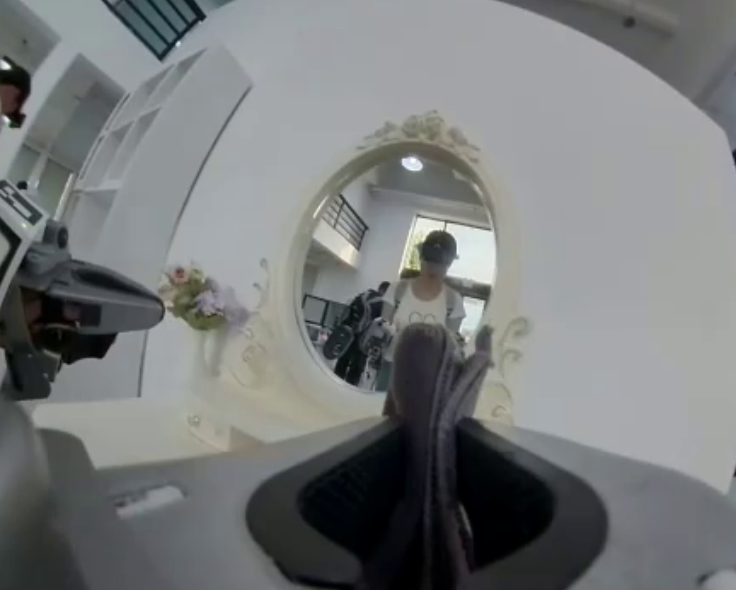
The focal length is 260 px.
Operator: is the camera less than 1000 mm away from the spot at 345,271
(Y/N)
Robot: Y
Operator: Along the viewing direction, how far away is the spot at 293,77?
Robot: 83 cm
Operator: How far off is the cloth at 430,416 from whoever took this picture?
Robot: 9 cm
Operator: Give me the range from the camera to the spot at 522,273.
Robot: 43 cm
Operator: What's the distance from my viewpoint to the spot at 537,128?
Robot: 47 cm
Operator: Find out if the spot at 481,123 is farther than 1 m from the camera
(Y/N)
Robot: N
